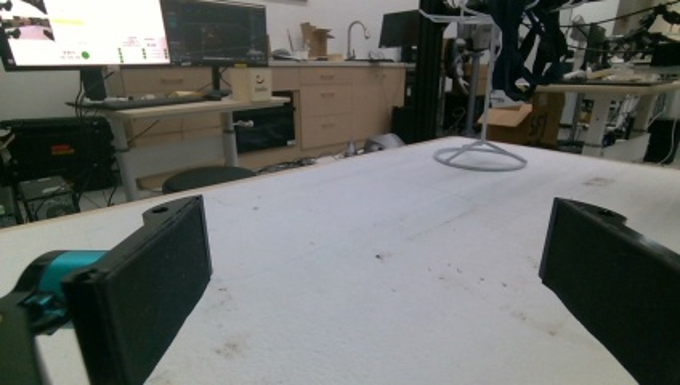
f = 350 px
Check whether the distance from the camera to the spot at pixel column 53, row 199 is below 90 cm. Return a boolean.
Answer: False
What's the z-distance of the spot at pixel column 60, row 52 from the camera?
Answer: 130 cm
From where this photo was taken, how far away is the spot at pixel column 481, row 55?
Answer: 322 cm
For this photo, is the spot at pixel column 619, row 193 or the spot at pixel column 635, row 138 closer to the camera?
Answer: The spot at pixel column 619, row 193
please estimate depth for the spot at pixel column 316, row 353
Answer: 18 cm
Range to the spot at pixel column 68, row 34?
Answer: 131 cm
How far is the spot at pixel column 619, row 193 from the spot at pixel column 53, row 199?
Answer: 172 cm
